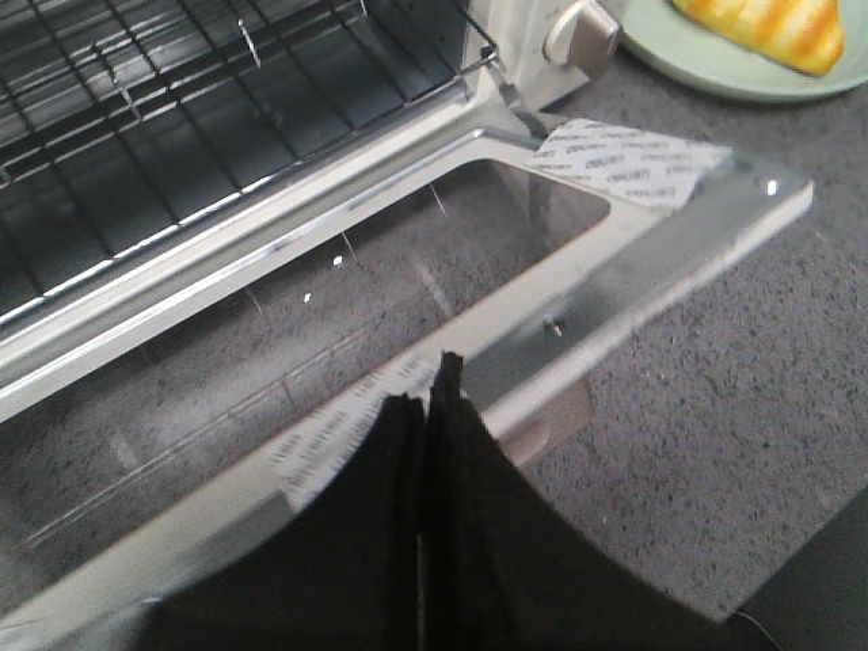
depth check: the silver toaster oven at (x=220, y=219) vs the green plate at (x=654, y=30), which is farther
The green plate.
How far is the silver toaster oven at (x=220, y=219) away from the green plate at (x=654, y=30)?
Around 26.6 centimeters.
